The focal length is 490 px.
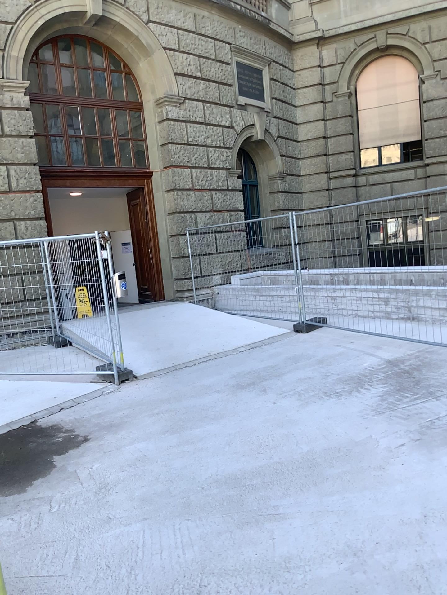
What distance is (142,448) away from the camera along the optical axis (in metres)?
4.19

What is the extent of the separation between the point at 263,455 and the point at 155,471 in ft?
2.69

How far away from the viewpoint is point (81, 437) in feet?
15.1

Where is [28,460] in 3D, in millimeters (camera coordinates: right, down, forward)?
(-1669, 1454, 4246)

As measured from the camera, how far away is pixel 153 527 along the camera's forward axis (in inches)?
116

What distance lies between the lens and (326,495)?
3086 mm

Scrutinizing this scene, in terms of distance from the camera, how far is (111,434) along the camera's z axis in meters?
4.59

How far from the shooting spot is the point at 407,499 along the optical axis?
116 inches

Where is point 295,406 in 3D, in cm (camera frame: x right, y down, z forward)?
(70, 111, 476)

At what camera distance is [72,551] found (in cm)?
284

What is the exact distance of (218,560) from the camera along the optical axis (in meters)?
2.57

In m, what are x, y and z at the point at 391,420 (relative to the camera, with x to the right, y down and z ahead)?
(1.40, 1.08, 4.11)

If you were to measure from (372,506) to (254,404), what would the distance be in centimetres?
217

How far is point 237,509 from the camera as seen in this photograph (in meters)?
3.05
